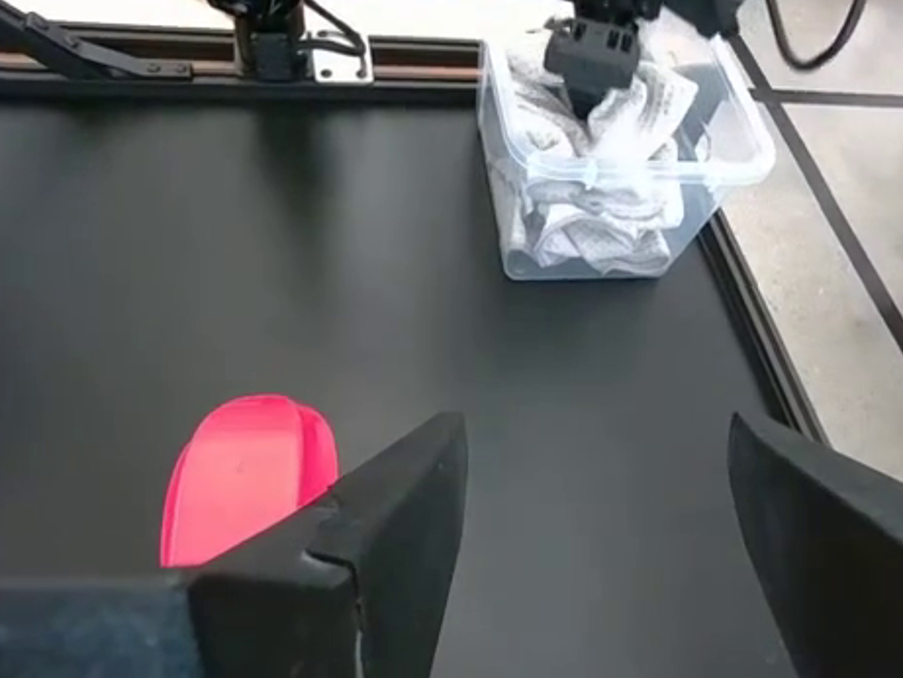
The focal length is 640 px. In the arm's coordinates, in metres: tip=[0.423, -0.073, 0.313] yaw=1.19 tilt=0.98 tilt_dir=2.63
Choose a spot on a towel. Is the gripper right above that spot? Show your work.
Towel: pixel (598, 224)
Spot straight below the gripper: (458, 668)
Gap right in the image ≈ 0.075 m
Gap up in the image ≈ 0.285 m
Image right, in the arm's axes = (cos(yaw), sin(yaw)) = (cos(1.19), sin(1.19)) = (0.372, 0.928)
Image up, in the arm's axes = (-sin(yaw), cos(yaw)) = (-0.928, 0.372)
Move = gap right × image right + gap up × image up = 0.075 × (0.372, 0.928) + 0.285 × (-0.928, 0.372) = (-0.237, 0.176) m
Goal = tip + move = (0.423, -0.073) + (-0.237, 0.176) = (0.186, 0.103) m
Length of the move = √((-0.237)² + 0.176²) = 0.295 m
Lined up (within 0.02 m)? 0.295 ≥ 0.02, so no
